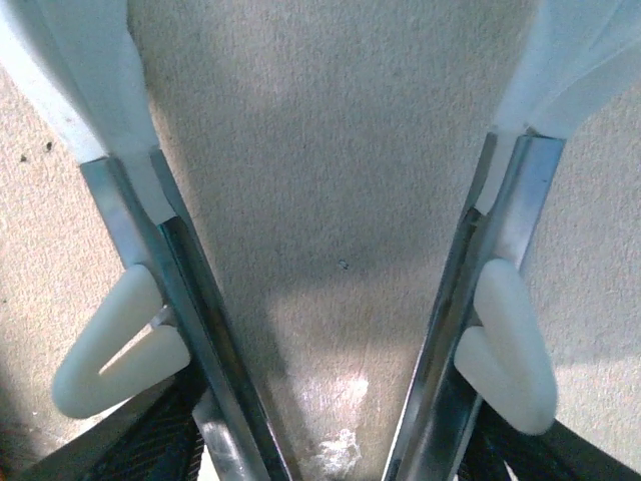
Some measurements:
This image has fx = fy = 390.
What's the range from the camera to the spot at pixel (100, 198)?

69 mm.

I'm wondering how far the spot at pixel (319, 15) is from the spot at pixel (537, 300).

79 mm.

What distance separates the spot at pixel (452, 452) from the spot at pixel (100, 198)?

85 mm.

